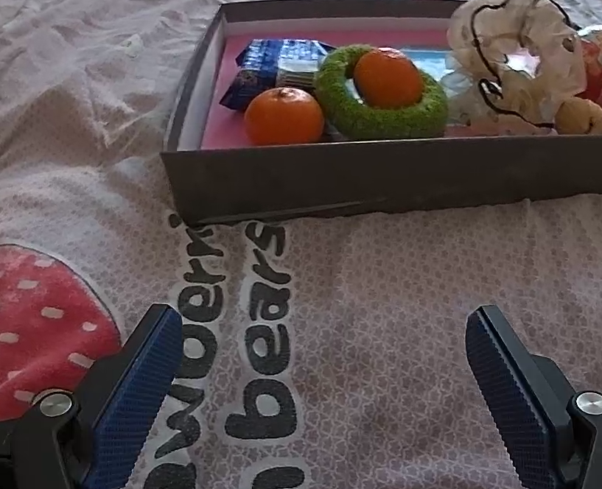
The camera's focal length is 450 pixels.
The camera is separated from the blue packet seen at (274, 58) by 10 inches.
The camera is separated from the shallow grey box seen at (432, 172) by 7 inches.
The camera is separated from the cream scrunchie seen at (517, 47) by 9 inches.
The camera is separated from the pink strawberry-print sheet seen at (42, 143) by 10 inches.
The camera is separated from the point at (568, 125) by 8 inches.
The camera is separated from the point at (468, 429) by 5 inches.
